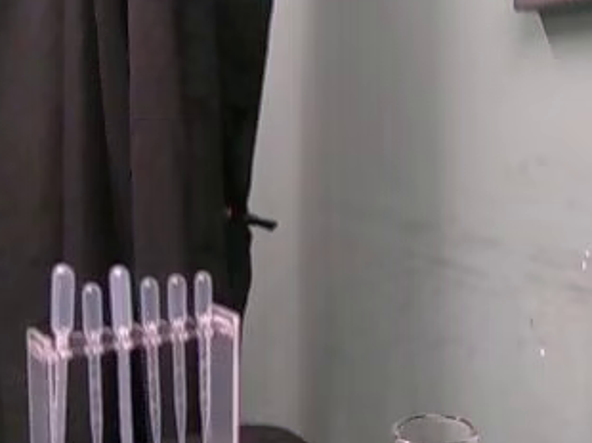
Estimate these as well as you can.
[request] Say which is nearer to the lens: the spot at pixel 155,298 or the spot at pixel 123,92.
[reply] the spot at pixel 155,298
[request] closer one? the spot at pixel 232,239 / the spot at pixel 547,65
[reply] the spot at pixel 547,65
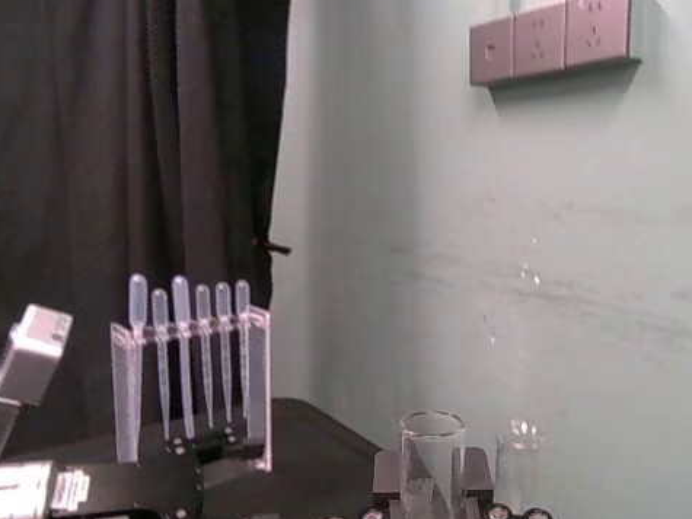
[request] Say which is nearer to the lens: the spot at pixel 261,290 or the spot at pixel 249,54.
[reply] the spot at pixel 249,54
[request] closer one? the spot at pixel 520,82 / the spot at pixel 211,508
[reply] the spot at pixel 211,508
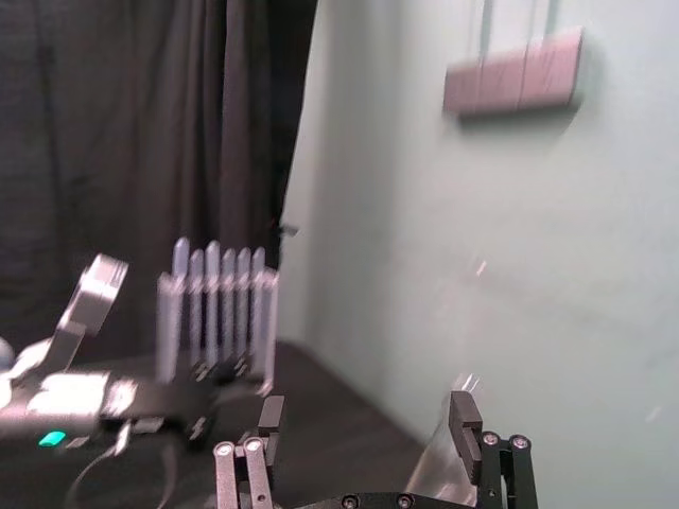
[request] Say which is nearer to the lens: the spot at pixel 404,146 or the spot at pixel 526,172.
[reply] the spot at pixel 526,172
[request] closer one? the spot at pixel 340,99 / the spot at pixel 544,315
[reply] the spot at pixel 544,315
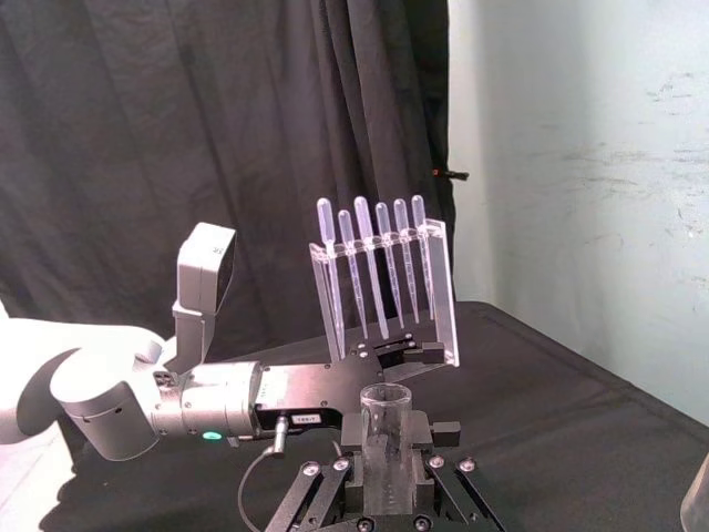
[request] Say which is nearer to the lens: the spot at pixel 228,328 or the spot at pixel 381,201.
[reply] the spot at pixel 381,201
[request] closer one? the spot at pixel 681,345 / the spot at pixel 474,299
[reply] the spot at pixel 681,345
